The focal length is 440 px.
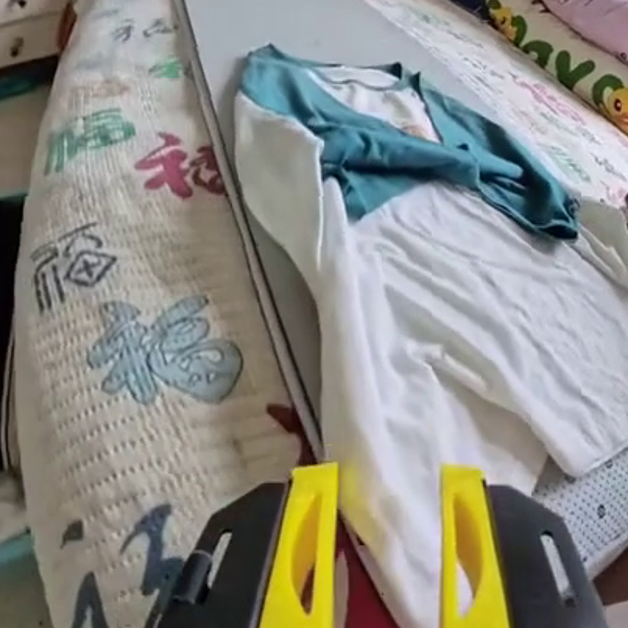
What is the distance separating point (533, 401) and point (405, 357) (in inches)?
3.80

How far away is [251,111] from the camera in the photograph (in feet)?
1.31

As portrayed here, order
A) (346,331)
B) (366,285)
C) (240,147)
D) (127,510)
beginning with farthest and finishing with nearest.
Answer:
(240,147) → (366,285) → (346,331) → (127,510)

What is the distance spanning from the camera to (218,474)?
0.648 feet

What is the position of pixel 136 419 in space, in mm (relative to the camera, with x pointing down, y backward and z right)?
(48, -210, -91)

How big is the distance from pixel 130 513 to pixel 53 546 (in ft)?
0.18

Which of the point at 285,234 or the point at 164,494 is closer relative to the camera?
the point at 164,494

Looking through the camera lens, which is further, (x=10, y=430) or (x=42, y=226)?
(x=10, y=430)

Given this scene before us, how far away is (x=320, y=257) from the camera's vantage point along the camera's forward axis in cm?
27.5

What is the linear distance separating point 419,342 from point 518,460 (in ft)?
0.32

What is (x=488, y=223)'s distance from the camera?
39.6cm

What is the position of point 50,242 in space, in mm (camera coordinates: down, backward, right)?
(-64, -301, -191)

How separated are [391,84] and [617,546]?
58.8cm

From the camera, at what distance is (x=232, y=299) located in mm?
276

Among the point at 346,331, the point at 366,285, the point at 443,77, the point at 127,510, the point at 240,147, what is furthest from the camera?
the point at 443,77

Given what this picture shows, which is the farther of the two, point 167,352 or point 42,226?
point 42,226

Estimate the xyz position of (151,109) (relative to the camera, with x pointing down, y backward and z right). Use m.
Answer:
(-0.217, -0.432, -0.167)

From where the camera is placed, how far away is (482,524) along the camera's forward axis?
0.270 feet

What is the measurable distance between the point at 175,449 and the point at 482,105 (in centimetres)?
69.7

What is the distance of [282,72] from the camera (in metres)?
0.50

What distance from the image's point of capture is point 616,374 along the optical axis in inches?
12.41

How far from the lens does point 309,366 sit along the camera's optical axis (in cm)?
25.1

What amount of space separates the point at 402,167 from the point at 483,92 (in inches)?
18.46
